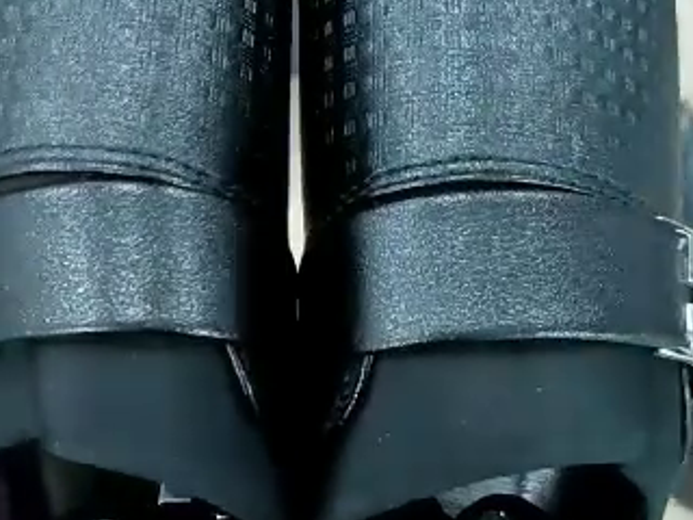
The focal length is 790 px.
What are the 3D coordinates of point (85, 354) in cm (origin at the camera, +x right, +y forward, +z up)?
(-3.4, 10.0, -1.3)

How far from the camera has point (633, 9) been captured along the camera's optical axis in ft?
0.387

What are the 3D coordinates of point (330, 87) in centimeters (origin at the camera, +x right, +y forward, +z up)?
(-0.2, 12.2, 2.7)

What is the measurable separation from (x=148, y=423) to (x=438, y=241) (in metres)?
0.046

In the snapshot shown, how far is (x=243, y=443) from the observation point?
10.5 cm

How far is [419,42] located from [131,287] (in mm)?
54

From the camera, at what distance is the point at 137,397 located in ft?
0.327

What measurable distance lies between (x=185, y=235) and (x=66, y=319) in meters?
0.020

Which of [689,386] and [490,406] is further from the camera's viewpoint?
[689,386]

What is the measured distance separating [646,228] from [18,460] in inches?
3.90

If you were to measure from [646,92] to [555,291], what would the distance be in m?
0.039

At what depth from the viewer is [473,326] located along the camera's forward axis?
0.104 metres

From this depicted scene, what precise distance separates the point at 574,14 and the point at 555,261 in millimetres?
39

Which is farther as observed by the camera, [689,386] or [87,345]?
[689,386]

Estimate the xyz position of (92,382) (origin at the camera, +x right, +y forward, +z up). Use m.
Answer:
(-0.033, 0.099, -0.016)

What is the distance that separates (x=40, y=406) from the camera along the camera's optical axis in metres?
0.099

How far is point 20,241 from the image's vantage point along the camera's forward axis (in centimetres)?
10.1

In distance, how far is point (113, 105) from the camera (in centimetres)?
10.6

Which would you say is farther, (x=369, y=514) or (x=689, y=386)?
(x=689, y=386)

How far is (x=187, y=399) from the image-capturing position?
0.102 m

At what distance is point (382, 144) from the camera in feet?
0.374
